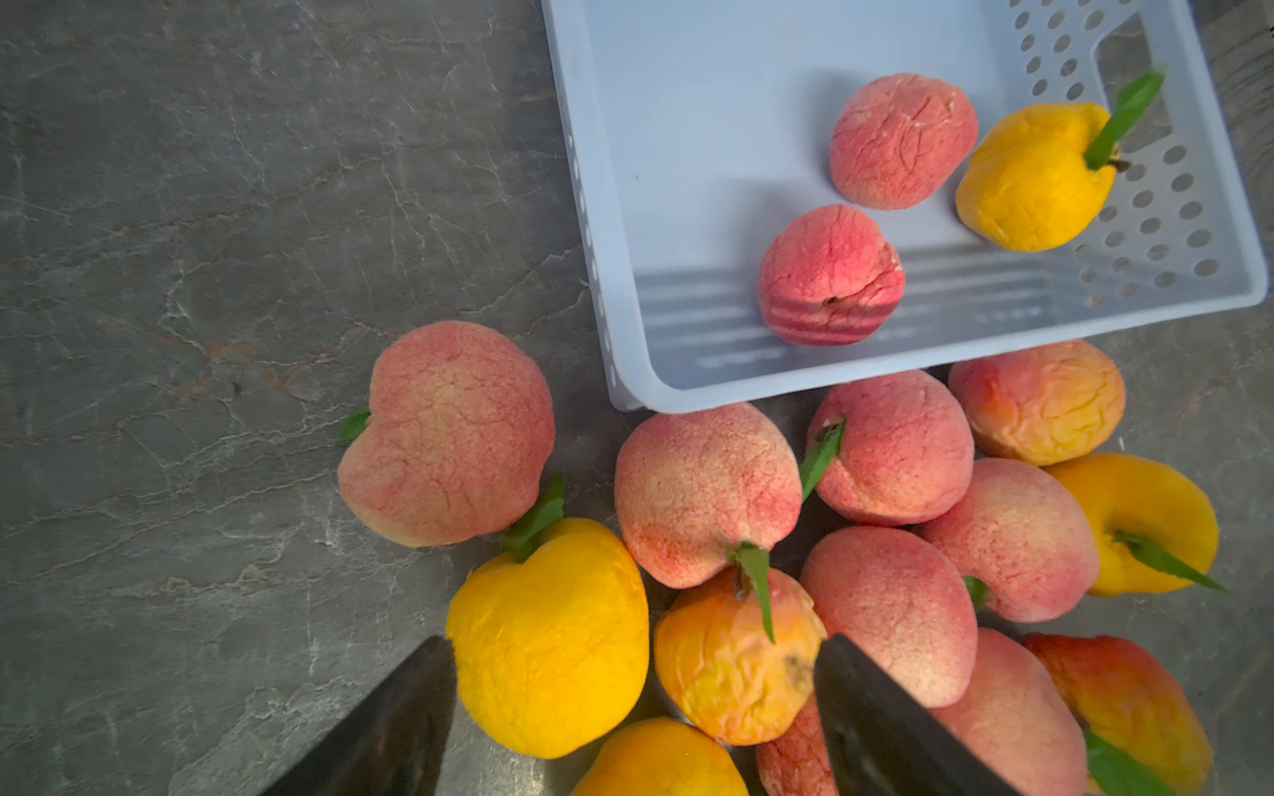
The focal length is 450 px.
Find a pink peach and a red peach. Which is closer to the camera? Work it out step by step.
Pink peach: at (1015, 534), depth ≈ 19.2 cm
Red peach: at (440, 471), depth ≈ 13.8 cm
Compare the depths: 13.8 < 19.2
Answer: red peach
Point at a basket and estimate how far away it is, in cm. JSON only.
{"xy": [705, 92], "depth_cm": 24.5}
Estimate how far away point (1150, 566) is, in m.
0.208
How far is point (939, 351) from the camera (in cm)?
16.4
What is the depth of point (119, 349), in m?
0.169
